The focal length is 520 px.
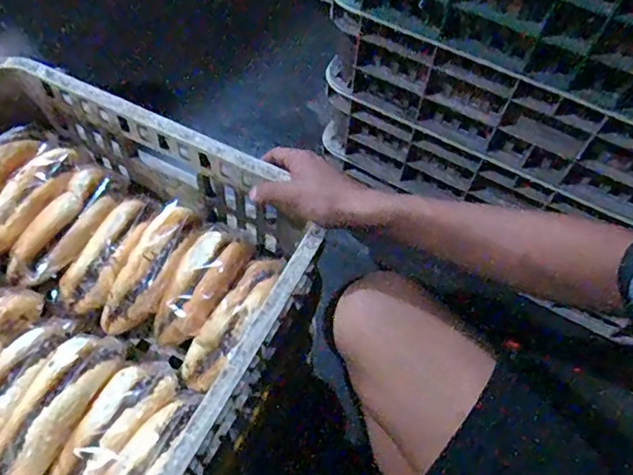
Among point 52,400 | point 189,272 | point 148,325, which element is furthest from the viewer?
point 148,325

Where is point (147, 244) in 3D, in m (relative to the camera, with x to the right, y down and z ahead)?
(-0.168, 0.007, 0.518)

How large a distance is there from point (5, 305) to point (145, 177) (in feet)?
0.692

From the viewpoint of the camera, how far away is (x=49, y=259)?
0.529m

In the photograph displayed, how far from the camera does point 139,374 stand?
470mm

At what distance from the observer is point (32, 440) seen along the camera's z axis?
423mm

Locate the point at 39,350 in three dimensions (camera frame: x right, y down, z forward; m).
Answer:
(-0.254, 0.104, 0.477)

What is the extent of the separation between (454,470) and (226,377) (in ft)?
0.732

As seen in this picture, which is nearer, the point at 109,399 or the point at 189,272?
the point at 109,399

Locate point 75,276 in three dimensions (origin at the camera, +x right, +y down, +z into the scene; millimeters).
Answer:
(-238, 38, 513)

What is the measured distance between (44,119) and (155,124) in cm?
17.9

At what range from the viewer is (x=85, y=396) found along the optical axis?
0.445 meters

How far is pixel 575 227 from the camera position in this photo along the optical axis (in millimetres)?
409

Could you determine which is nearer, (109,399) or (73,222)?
(109,399)

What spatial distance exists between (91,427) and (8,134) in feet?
1.136

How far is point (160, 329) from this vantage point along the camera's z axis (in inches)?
19.91

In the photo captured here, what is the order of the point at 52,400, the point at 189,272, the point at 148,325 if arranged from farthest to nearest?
the point at 148,325 → the point at 189,272 → the point at 52,400

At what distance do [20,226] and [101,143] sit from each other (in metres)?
0.134

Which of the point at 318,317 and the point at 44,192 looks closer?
the point at 318,317

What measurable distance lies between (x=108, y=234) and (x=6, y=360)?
15.0cm

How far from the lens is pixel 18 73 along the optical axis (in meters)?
0.580

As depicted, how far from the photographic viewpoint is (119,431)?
0.423 m

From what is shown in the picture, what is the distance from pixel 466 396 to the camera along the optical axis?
1.493 ft
